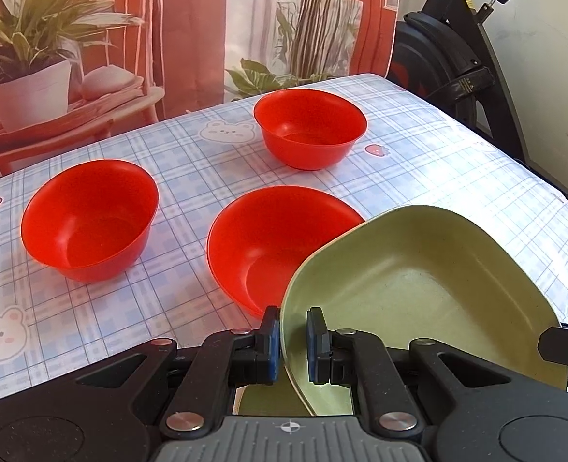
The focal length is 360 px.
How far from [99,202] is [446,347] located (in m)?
0.292

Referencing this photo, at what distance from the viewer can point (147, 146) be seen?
380mm

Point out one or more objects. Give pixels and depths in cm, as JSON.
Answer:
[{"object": "blue checked cloth", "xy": [56, 303], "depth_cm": 24.0}, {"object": "exercise bike", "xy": [482, 46], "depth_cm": 61.9}]

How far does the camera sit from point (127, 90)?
0.505m

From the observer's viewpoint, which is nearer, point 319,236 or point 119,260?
point 119,260

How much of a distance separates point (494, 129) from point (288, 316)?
0.759m

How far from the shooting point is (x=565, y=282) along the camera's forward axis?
29.9cm

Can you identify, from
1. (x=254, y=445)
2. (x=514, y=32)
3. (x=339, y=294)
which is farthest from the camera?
(x=514, y=32)

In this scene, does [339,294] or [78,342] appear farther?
[78,342]

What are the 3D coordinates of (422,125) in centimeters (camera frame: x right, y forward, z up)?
(19.3, 46.3, 14.7)

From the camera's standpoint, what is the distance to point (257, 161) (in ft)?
1.226

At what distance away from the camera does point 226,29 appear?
528mm

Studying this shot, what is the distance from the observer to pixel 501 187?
0.391 m

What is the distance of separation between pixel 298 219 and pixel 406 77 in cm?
71.9

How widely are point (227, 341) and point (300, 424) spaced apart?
45 millimetres

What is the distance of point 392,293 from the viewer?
0.177 m

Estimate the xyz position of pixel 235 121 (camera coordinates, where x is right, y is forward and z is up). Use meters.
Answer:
(-0.059, 0.423, 0.132)

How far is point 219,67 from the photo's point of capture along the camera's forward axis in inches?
22.72
